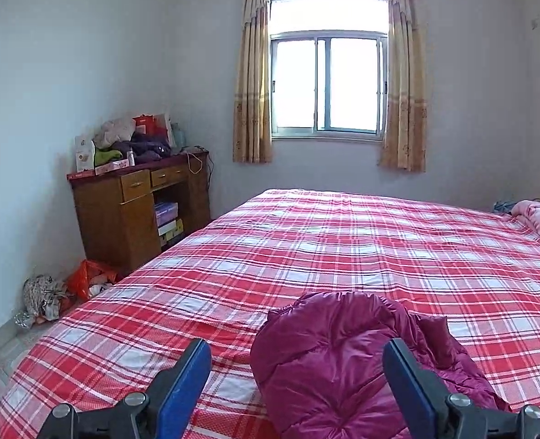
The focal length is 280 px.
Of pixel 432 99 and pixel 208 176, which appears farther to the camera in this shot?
pixel 208 176

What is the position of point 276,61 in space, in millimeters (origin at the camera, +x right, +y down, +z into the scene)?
(30, -1468, 2303)

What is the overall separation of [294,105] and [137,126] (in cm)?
135.6

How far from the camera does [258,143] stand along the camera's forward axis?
7.664 feet

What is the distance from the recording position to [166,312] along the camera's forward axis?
0.460 m

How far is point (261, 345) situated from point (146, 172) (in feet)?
5.916

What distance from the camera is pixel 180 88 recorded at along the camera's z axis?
8.206ft

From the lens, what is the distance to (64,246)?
1672 millimetres

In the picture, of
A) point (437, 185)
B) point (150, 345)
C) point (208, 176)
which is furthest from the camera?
point (208, 176)

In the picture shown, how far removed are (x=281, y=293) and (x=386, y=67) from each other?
222.4cm

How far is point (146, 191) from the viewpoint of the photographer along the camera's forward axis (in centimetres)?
181.0

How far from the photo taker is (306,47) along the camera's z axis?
218.6cm

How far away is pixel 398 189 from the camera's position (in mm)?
2153

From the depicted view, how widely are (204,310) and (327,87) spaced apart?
2.272 meters

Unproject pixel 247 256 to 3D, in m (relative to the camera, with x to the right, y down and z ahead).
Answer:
(-0.056, 0.092, 0.699)

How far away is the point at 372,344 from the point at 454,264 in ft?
1.735

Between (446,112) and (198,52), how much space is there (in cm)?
229.0

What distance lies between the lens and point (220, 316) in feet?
1.525

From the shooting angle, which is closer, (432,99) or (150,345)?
(150,345)

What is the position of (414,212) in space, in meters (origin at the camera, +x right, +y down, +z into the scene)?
(0.646, -0.050, 1.152)

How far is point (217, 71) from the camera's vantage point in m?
2.368

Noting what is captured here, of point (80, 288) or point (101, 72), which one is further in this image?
point (101, 72)

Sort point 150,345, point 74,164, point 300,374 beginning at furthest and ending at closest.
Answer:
1. point 74,164
2. point 150,345
3. point 300,374
